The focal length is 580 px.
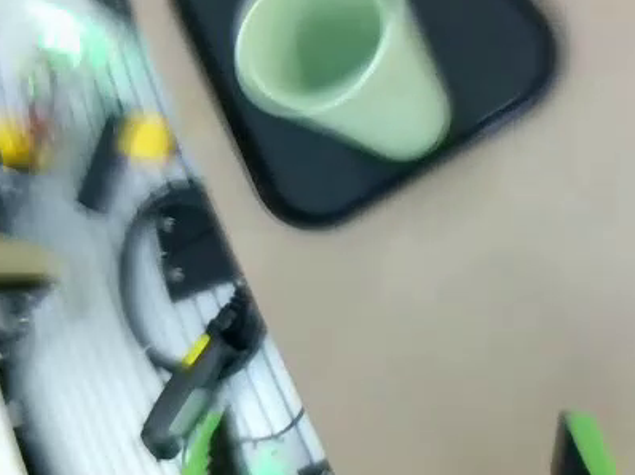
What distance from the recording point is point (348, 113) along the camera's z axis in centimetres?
28.7

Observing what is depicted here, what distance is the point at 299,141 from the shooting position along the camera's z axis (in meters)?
0.454

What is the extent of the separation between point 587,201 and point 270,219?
9.53 inches

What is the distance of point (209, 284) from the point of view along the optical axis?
0.641m

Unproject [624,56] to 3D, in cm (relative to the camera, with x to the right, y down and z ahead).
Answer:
(21.2, -13.2, 35.4)

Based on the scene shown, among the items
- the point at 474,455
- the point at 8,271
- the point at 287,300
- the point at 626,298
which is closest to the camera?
the point at 626,298

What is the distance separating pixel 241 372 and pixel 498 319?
343mm

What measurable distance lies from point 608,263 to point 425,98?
16.4 centimetres

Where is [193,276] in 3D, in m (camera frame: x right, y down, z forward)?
(-0.142, 0.043, 0.651)

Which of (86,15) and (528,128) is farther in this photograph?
(86,15)

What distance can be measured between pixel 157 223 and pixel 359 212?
0.344 meters

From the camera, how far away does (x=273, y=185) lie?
46.0 centimetres

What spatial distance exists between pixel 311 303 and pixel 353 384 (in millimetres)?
69

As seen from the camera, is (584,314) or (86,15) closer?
(584,314)

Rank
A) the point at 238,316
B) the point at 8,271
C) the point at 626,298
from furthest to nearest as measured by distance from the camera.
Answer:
the point at 8,271
the point at 238,316
the point at 626,298

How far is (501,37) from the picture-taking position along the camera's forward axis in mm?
390

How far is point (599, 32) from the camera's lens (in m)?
0.363

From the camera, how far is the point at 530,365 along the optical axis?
14.44 inches

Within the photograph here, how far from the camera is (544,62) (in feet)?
1.221

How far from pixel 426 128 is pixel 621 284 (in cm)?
16.8

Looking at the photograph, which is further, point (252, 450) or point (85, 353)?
point (85, 353)

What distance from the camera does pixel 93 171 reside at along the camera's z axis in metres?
0.733

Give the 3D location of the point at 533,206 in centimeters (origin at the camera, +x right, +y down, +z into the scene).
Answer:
(14.7, -2.2, 37.6)
